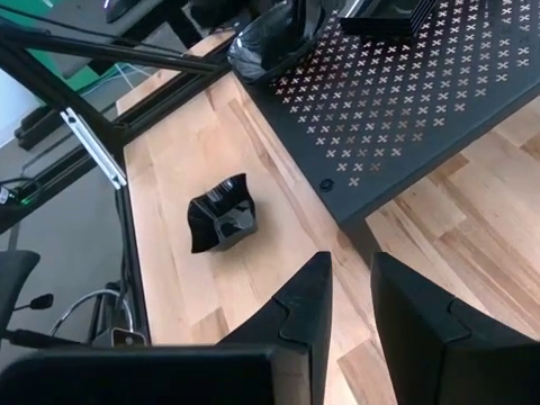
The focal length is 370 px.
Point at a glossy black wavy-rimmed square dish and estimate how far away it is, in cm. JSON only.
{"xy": [222, 209], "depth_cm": 44.4}
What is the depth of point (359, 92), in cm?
26.8
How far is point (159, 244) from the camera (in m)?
0.499
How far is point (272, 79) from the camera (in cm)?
30.5
